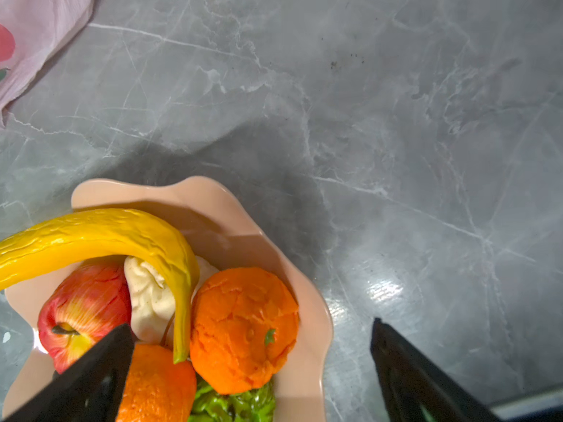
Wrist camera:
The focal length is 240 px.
the orange seen at (245, 306) measured width:
0.062 m
depth of the bowl seen at (194, 203):
0.175 m
closer to camera (the orange seen at (245, 306) vs the apple seen at (88, 306)):
the orange
